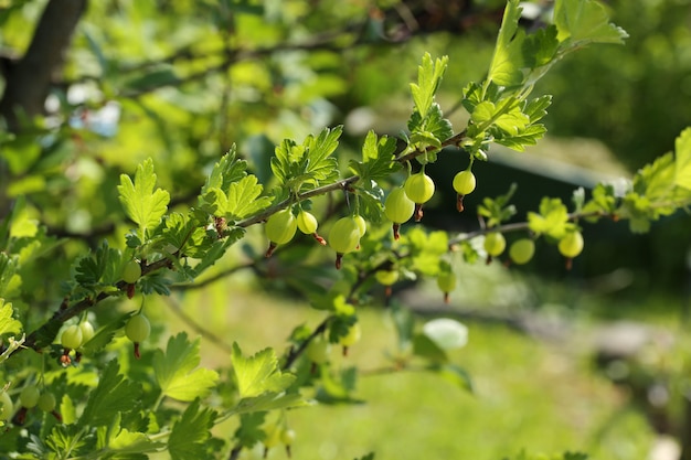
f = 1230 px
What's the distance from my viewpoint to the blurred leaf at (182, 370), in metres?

I'd say 0.446 meters.

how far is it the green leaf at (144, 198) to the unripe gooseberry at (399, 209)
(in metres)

~0.082 meters

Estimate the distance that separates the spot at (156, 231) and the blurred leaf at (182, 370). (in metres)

Somewhere around 0.069 meters.

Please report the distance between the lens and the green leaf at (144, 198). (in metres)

Looks like 0.393 meters.

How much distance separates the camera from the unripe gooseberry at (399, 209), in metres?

Depth: 0.399 meters.

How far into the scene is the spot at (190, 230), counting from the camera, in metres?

Maybe 0.393 meters.

